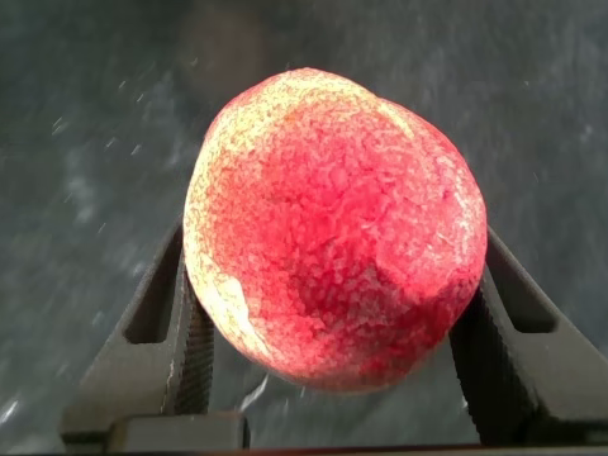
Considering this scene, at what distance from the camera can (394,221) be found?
0.201ft

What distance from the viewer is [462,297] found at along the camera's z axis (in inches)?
2.80

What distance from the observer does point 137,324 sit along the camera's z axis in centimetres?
7.2

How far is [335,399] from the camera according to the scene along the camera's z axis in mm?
202

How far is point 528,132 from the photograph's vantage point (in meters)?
0.234

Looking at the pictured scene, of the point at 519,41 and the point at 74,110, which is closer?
the point at 74,110

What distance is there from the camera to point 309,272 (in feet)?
0.198

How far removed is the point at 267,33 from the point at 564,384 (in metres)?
0.156

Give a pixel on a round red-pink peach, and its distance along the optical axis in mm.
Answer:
(332, 228), 60 mm

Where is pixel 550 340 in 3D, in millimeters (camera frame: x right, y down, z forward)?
(41, 19, 70)

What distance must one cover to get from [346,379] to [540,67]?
9.30 inches

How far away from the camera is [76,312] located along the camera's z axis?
0.150m

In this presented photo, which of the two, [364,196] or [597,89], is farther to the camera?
[597,89]

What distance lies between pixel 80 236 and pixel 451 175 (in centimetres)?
13.3

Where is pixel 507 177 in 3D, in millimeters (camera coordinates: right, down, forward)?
(113, -28, 232)

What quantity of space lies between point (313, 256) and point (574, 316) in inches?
10.96

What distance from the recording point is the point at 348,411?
20.6 cm

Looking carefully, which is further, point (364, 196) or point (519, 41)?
point (519, 41)
